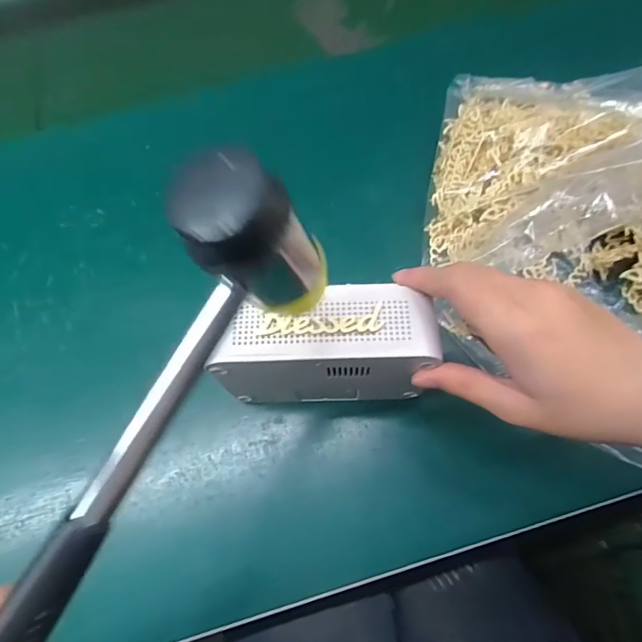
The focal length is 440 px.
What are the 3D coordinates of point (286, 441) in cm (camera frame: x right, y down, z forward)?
(-2.4, 8.3, 30.4)

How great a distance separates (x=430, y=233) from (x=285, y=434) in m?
0.191

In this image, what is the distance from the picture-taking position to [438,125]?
378 millimetres

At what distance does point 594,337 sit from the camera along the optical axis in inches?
7.80

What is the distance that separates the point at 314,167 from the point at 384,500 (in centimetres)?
27.6

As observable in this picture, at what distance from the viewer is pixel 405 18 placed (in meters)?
0.483

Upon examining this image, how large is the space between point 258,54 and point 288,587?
496 millimetres

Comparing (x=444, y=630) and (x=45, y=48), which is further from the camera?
(x=45, y=48)

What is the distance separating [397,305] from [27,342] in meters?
0.291

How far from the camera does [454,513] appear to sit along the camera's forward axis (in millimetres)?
293

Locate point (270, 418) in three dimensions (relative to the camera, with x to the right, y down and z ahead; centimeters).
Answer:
(-3.6, 6.9, 31.2)

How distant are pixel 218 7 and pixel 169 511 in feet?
1.737

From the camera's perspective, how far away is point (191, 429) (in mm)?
309

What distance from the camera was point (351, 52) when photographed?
45.8cm

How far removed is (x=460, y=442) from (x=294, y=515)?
0.123 metres

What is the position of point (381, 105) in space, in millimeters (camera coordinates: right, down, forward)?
(56, -197, 404)

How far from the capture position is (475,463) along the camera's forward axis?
0.299 metres

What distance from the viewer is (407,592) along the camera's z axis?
409mm

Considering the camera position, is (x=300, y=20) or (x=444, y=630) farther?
(x=300, y=20)

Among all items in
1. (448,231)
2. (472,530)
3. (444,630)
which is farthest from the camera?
(444,630)

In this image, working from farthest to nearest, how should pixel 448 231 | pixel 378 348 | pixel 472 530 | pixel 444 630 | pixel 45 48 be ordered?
1. pixel 45 48
2. pixel 444 630
3. pixel 448 231
4. pixel 472 530
5. pixel 378 348

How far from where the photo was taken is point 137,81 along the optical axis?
0.468 metres

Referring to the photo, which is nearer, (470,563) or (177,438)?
(177,438)
